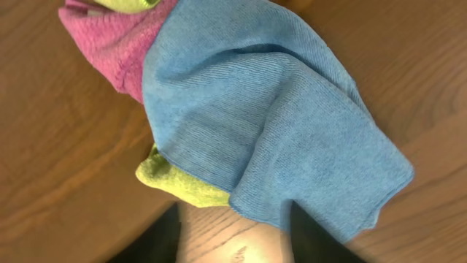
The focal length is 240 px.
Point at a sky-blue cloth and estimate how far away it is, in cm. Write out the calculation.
Position in the image: (263, 126)
Opposite edges: (158, 34), (386, 201)
Apparent size = sqrt((386 - 158)^2 + (201 - 34)^2) = 283 px
True size: about 27.8 cm
Distance from the camera = focal length * true size / apparent size = 240 * 27.8 / 283 = 23.6 cm
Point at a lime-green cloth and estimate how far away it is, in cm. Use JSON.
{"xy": [157, 174], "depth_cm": 25.9}
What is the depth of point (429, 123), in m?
0.245
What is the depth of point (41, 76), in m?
0.309
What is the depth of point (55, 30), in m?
0.301
